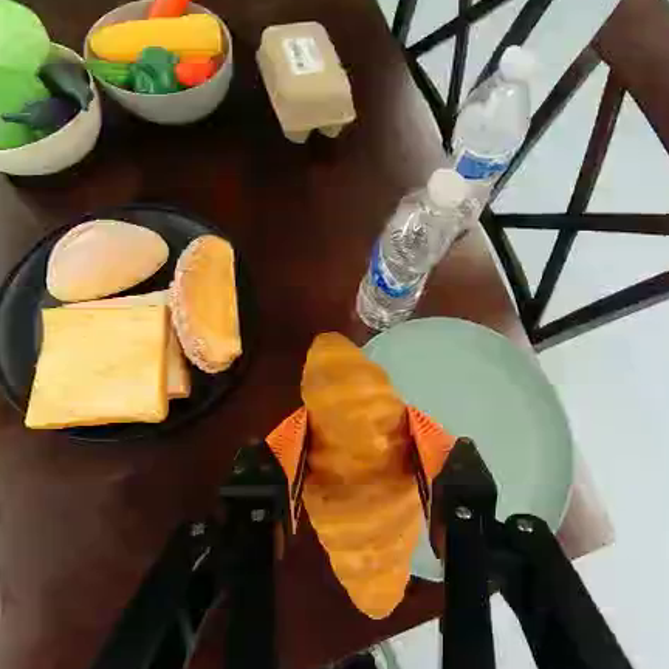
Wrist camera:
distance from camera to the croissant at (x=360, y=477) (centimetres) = 17
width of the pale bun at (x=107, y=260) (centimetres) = 7
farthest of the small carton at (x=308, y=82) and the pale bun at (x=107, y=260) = small carton
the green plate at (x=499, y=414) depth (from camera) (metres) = 0.40
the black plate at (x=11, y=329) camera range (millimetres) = 358
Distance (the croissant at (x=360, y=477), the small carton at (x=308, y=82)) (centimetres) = 46
